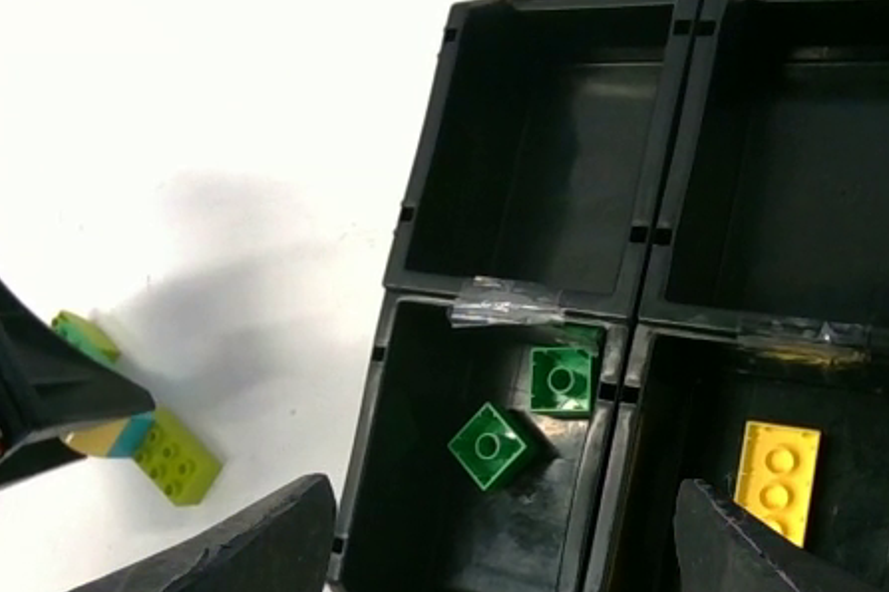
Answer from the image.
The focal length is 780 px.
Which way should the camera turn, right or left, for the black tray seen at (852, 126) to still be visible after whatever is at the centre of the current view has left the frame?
right
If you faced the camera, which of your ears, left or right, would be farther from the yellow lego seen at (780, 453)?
right
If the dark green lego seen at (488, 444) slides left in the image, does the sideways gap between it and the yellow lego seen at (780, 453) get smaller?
no
